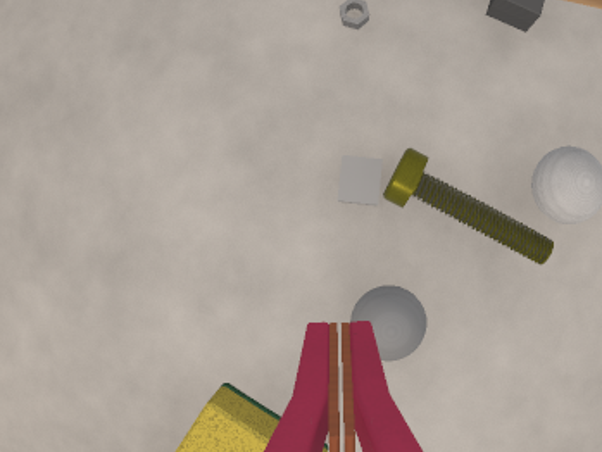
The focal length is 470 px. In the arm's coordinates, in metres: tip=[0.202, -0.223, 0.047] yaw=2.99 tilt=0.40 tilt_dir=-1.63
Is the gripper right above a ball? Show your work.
Ball: at (392, 320)
Spot straight below the gripper: (347, 276)
Error right in the picture: about 0.021 m
Error up in the picture: about -0.017 m
Picture right, in the arm's axes = (cos(yaw), sin(yaw)) = (cos(2.99), sin(2.99)) = (-0.989, 0.151)
Picture up, in the arm's axes = (-sin(yaw), cos(yaw)) = (-0.151, -0.989)
Move = error right * picture right + error up * picture up = 0.021 * (-0.989, 0.151) + (-0.017) * (-0.151, -0.989) = (-0.018, 0.020) m
Goal = tip + move = (0.202, -0.223) + (-0.018, 0.020) = (0.184, -0.203) m
Distance to move = sqrt((-0.018)^2 + 0.020^2) = 0.027 m
Lined up (within 0.02 m)? 0.027 >= 0.02, so no
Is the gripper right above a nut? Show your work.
Nut: at (351, 6)
Spot straight below the gripper: (347, 276)
Error right in the picture: about 0.006 m
Error up in the picture: about 0.158 m
Picture right, in the arm's axes = (cos(yaw), sin(yaw)) = (cos(2.99), sin(2.99)) = (-0.989, 0.151)
Picture up, in the arm's axes = (-sin(yaw), cos(yaw)) = (-0.151, -0.989)
Move = error right * picture right + error up * picture up = 0.006 * (-0.989, 0.151) + 0.158 * (-0.151, -0.989) = (-0.030, -0.155) m
Goal = tip + move = (0.202, -0.223) + (-0.030, -0.155) = (0.172, -0.378) m
Distance to move = sqrt((-0.030)^2 + (-0.155)^2) = 0.158 m
Lined up (within 0.02 m)? 0.158 >= 0.02, so no
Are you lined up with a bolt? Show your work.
Bolt: at (463, 207)
Spot straight below the gripper: (347, 276)
Error right in the picture: about 0.060 m
Error up in the picture: about 0.037 m
Picture right, in the arm's axes = (cos(yaw), sin(yaw)) = (cos(2.99), sin(2.99)) = (-0.989, 0.151)
Picture up, in the arm's axes = (-sin(yaw), cos(yaw)) = (-0.151, -0.989)
Move = error right * picture right + error up * picture up = 0.060 * (-0.989, 0.151) + 0.037 * (-0.151, -0.989) = (-0.065, -0.028) m
Goal = tip + move = (0.202, -0.223) + (-0.065, -0.028) = (0.137, -0.251) m
Distance to move = sqrt((-0.065)^2 + (-0.028)^2) = 0.071 m
Lined up (within 0.02 m)? 0.071 >= 0.02, so no
